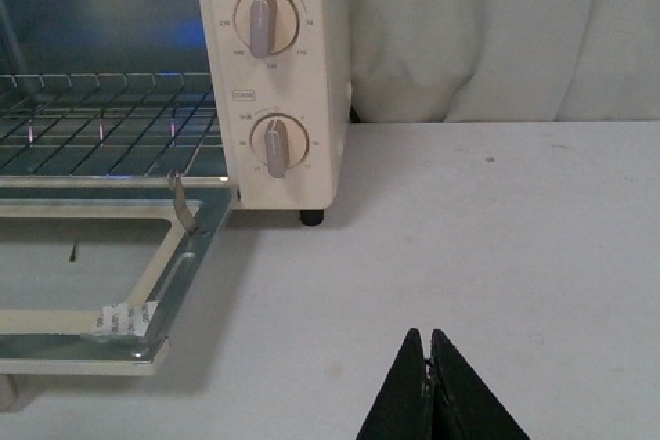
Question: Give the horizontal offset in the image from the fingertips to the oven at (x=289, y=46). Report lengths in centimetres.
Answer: 5.3 centimetres left.

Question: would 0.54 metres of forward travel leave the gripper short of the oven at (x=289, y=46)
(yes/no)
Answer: No.

